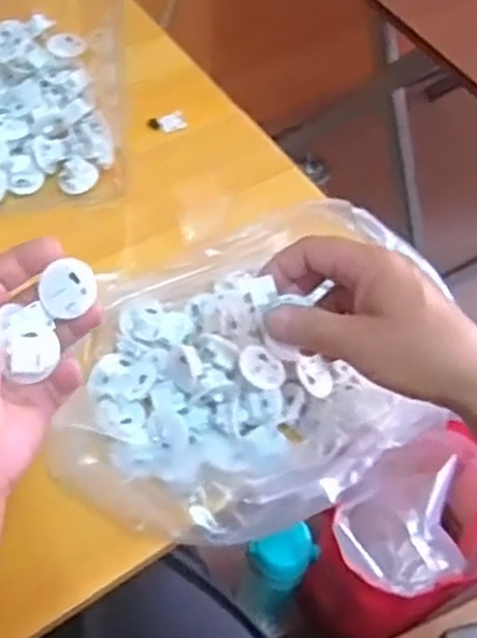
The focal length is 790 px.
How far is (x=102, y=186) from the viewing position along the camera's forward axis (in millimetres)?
637

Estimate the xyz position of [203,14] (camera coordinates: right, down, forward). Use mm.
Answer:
(-49, -428, 1071)

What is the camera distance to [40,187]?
63.5 cm

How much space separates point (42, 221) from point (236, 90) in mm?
585

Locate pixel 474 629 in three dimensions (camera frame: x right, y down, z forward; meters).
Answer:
(0.200, 0.263, 0.712)

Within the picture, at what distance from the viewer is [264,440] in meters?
0.523

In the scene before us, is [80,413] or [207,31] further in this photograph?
[207,31]

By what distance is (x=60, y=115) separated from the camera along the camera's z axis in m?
0.629

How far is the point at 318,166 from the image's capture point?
1053mm

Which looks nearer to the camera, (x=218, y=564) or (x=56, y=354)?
(x=56, y=354)

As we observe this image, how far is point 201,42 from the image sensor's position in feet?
3.605

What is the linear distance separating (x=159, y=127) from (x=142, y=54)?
0.092 meters

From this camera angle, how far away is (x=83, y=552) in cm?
48.6

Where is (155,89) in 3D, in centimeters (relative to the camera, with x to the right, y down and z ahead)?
(-7.8, -21.4, 71.7)

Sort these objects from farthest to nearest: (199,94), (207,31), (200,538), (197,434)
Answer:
(207,31)
(199,94)
(197,434)
(200,538)

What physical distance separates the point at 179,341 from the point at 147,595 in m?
0.165

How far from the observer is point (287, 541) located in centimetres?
79.6

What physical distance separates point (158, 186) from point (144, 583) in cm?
30.7

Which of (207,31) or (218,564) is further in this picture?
(207,31)

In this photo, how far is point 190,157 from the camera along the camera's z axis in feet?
2.194

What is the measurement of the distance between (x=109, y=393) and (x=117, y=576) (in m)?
0.111

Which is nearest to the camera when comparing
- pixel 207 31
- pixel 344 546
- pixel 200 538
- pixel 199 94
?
pixel 200 538

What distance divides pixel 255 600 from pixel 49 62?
63.9 cm
